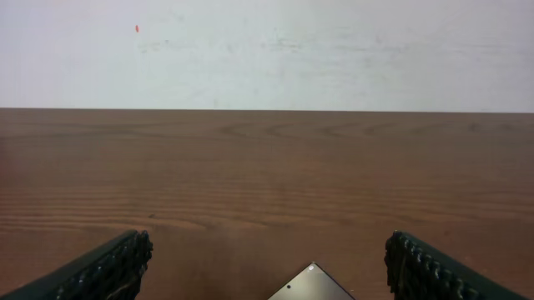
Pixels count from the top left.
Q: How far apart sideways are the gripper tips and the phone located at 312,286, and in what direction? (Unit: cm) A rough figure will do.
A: The horizontal offset in the image from the tool tip to the phone located at 312,286 is 4 cm right.
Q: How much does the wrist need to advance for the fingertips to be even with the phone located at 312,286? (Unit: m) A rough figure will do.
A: The approach-axis offset between the TCP and the phone located at 312,286 is 0.10 m.
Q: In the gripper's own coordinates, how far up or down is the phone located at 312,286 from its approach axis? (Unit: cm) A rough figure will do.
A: The up/down move of the end effector in its own frame that lines it up with the phone located at 312,286 is 15 cm down.
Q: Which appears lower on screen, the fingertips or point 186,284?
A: Point 186,284 is lower in the photo.
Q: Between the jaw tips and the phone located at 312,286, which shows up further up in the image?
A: The jaw tips are further up in the image.
